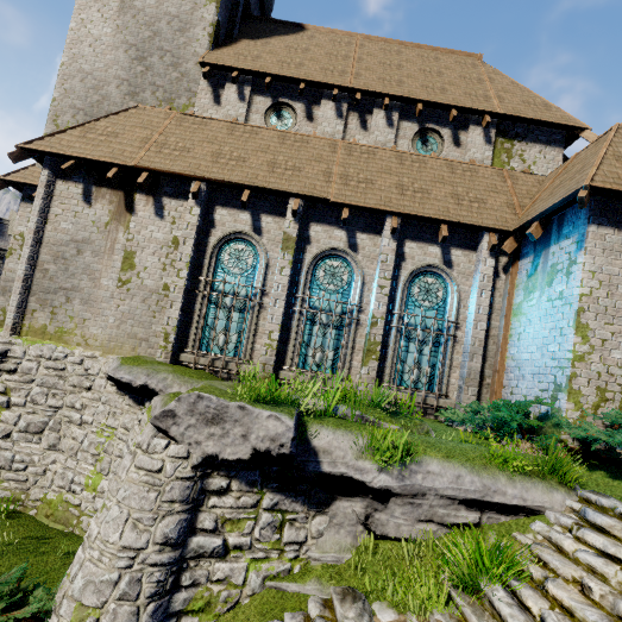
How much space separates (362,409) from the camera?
8.06 m

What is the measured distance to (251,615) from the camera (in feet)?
18.5

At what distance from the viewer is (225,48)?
16.7 m

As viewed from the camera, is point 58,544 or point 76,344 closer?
point 58,544

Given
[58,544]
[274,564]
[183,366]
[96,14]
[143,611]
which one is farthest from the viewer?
[96,14]

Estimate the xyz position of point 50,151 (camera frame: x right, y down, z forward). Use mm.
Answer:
(-7806, -4735, 11576)

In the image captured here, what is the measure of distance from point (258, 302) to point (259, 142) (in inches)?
231

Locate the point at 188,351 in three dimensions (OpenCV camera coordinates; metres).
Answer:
(-3.68, 1.24, 11.29)

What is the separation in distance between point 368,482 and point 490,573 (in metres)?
2.09

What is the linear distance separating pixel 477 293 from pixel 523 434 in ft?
14.3

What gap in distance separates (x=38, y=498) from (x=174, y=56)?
16.7 m

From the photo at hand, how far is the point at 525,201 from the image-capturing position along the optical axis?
1293 centimetres

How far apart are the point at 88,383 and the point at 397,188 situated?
11056 mm

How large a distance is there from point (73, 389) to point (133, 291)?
10.8 ft

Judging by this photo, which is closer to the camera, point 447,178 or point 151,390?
point 151,390

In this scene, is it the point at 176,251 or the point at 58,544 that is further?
the point at 176,251

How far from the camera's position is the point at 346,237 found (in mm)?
12080

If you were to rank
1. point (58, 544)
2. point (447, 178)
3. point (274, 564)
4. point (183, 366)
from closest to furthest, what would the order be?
point (274, 564), point (58, 544), point (183, 366), point (447, 178)

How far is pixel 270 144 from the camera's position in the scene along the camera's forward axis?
13.5 meters

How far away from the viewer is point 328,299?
37.8 ft

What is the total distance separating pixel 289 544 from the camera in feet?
21.0

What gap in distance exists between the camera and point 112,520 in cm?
550

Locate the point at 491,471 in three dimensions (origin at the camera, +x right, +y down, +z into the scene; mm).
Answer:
(3115, 2783, 6460)
